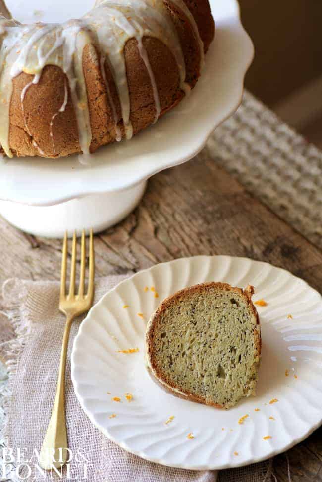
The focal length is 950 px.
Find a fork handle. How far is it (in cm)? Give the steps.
Pixel: (57, 416)
Edge pixels: (48, 469), (69, 317)
Size in pixels = √((69 − 48)² + (469 − 317)²) = 153 px
Physical size ≈ 10.3 cm
Depth = focal length × physical size ÷ size in pixels = 950 × 10.3 ÷ 153 = 64.0 cm
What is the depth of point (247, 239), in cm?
76.4
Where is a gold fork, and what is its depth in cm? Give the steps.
Pixel: (71, 313)
Edge pixels: (49, 469), (83, 232)
Size in pixels = √((83 − 49)² + (469 − 232)²) = 239 px
Physical size ≈ 16.5 cm
Depth = focal length × physical size ÷ size in pixels = 950 × 16.5 ÷ 239 = 65.6 cm
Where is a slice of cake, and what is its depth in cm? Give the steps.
Pixel: (206, 344)
Edge pixels: (206, 283), (206, 404)
Size in pixels = 404 − 283 = 121 px
Physical size ≈ 8.2 cm
Depth = focal length × physical size ÷ size in pixels = 950 × 8.2 ÷ 121 = 64.4 cm
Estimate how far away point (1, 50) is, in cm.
64.4
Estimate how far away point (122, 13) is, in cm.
64.9
